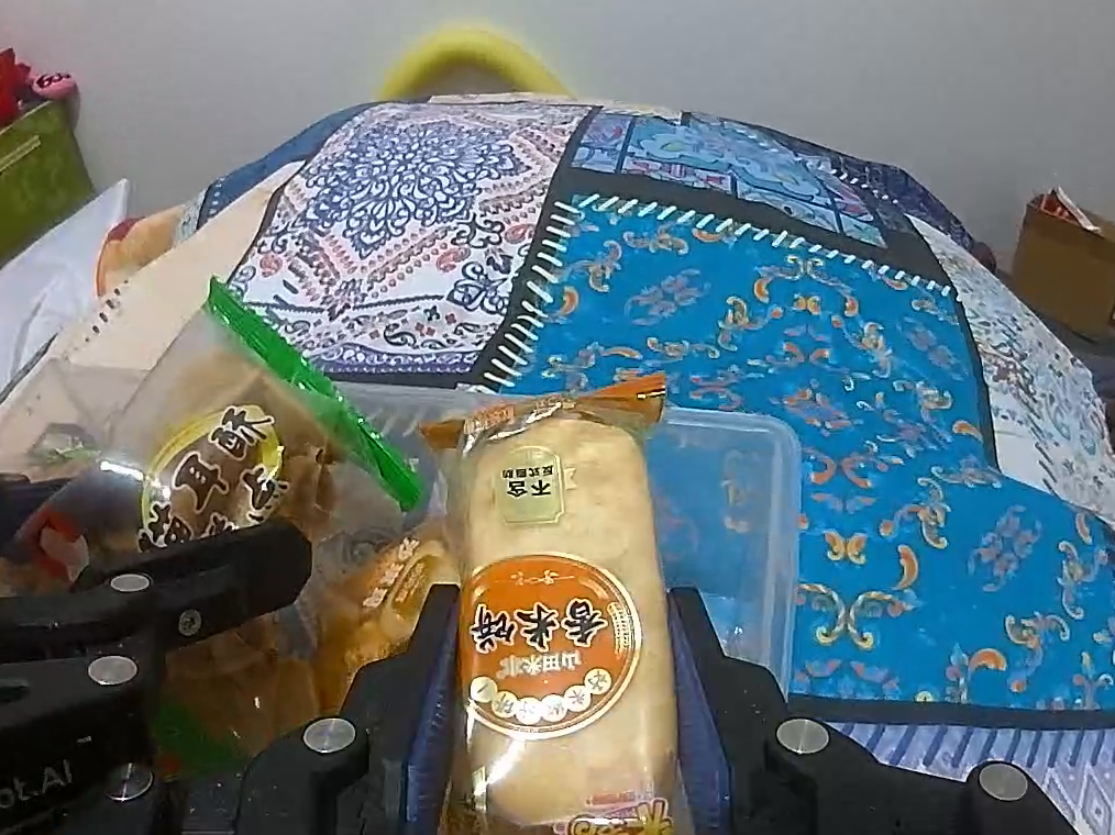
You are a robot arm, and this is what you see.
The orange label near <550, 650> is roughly 2.8 centimetres across.
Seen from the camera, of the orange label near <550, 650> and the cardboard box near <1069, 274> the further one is the cardboard box.
